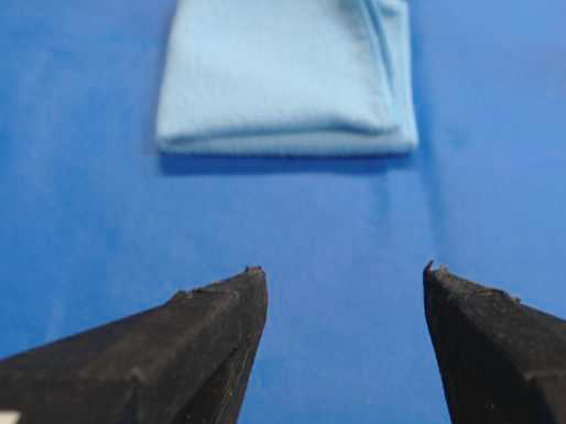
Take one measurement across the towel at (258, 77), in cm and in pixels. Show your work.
Real size ≈ 14.9 cm
Edges: (164, 77), (410, 77)
Size in the image = 410 − 164 = 246 px
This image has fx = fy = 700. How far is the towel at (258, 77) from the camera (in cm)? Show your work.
Distance = focal length × real size / size in the image = 700 × 14.9 / 246 = 42.4 cm
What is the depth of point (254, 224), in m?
0.371
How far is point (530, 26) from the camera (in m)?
0.483
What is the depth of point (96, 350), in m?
0.103
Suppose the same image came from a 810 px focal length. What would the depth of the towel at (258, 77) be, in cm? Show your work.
Distance = focal length × real size / size in the image = 810 × 14.9 / 246 = 49.1 cm
